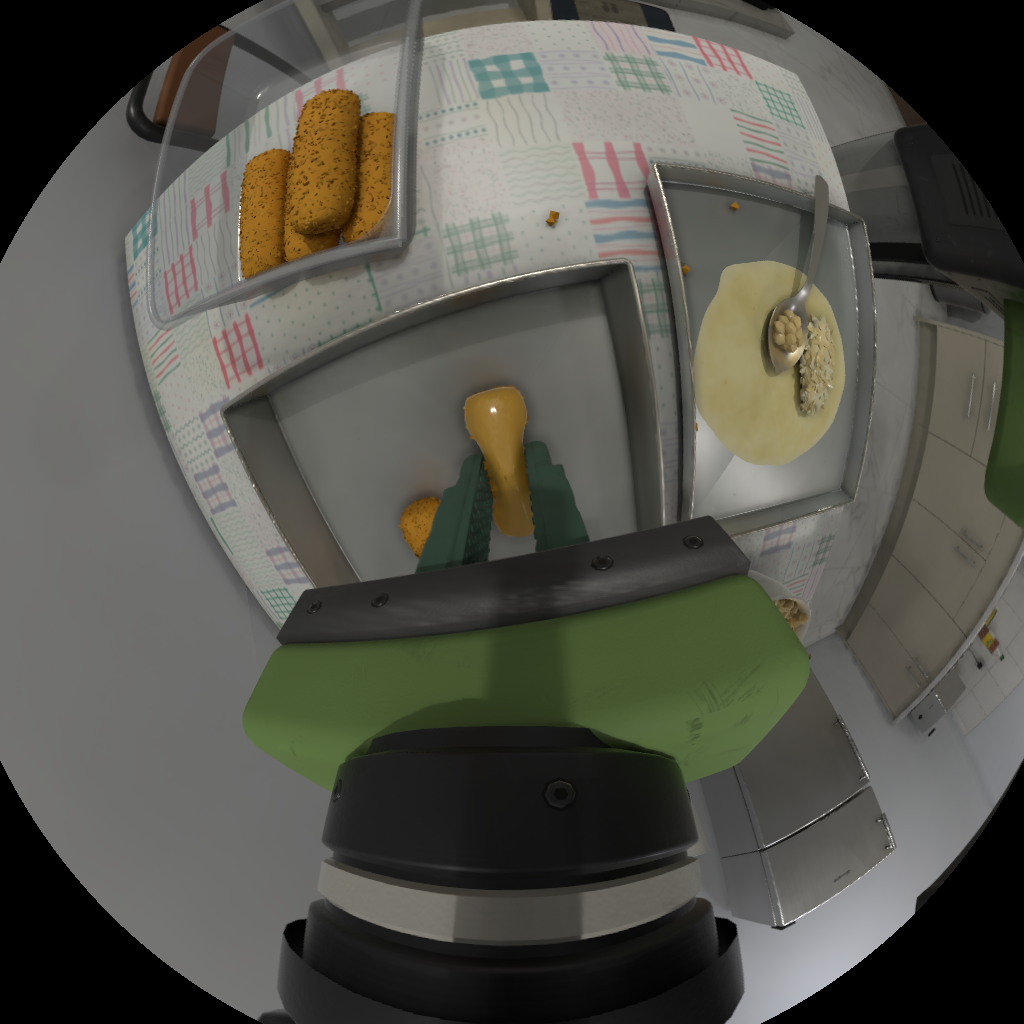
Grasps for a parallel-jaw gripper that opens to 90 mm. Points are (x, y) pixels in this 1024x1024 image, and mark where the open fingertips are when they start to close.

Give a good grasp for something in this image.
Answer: [[749, 327], [831, 328]]

